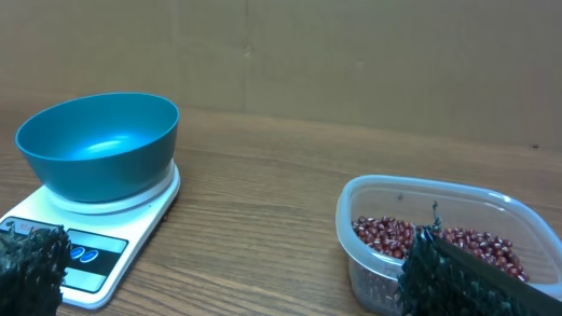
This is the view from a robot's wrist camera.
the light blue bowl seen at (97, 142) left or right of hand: left
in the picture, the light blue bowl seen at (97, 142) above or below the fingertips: above
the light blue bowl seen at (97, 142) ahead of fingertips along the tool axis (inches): 12.7
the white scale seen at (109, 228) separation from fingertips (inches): 11.3
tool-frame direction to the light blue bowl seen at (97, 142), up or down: down
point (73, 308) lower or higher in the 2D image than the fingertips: lower
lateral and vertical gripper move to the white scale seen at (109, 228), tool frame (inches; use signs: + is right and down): [-5.1, 6.6]
